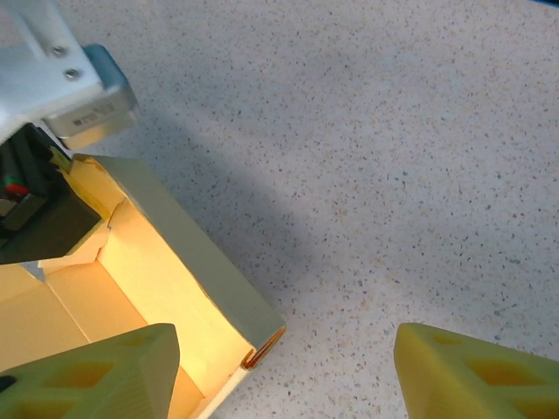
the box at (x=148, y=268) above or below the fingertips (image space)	Above.
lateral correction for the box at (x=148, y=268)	Left.
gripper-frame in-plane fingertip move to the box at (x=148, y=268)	10 cm to the left, 7 cm down.
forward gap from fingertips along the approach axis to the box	13 cm.
